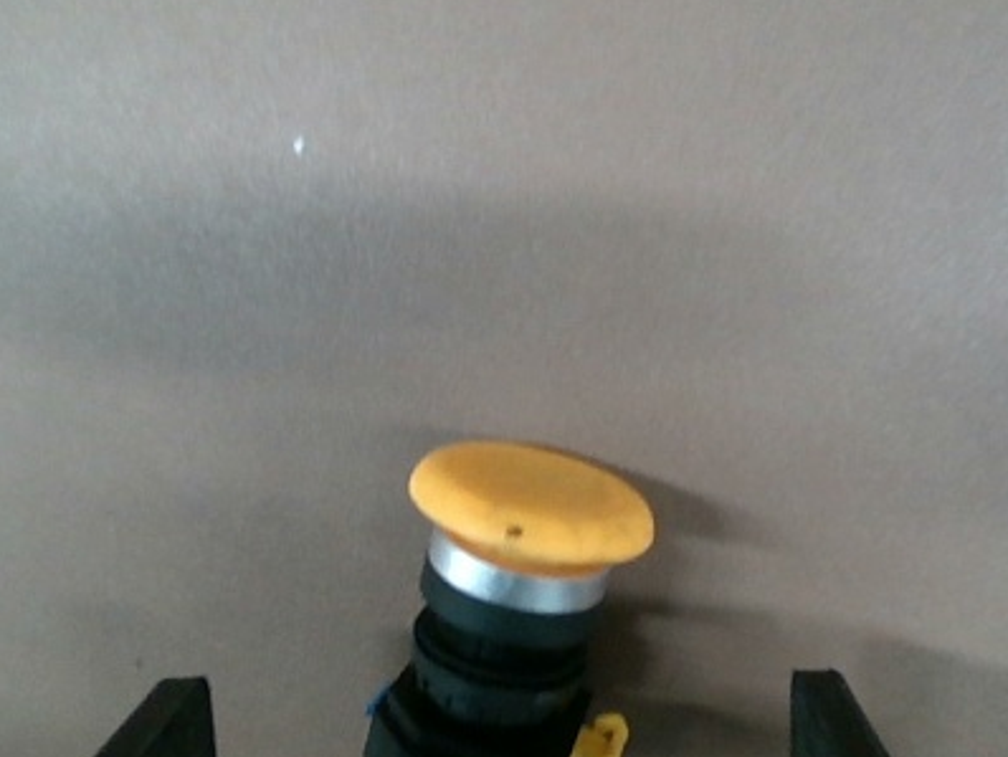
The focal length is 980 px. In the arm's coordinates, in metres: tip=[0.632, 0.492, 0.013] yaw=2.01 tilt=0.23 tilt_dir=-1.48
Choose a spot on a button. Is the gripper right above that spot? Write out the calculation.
Button: pixel (512, 697)
Where the gripper would land: (503, 689)
Error right in the image ≈ 0.005 m
Error up in the image ≈ 0.004 m
Image right, in the arm's axes = (cos(yaw), sin(yaw)) = (cos(2.01), sin(2.01)) = (-0.425, 0.905)
Image up, in the arm's axes = (-sin(yaw), cos(yaw)) = (-0.905, -0.425)
Move = error right × image right + error up × image up = 0.005 × (-0.425, 0.905) + 0.004 × (-0.905, -0.425) = (-0.006, 0.003) m
Target = tip + move = (0.632, 0.492) + (-0.006, 0.003) = (0.626, 0.495) m
Length of the move = √((-0.006)² + 0.003²) = 0.007 m
Lined up (within 0.02 m)? 0.007 < 0.02, so yes
